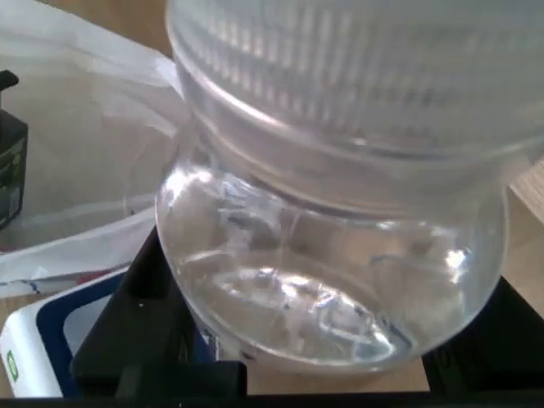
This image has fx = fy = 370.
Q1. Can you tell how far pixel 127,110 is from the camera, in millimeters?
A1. Close to 380 mm.

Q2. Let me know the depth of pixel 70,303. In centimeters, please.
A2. Close to 22.4 cm.

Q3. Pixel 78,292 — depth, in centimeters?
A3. About 23.0 cm from the camera.

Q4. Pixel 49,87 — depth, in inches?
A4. The depth is 13.4 in.

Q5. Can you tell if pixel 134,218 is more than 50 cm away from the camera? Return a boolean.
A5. false

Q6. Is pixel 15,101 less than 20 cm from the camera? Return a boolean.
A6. false

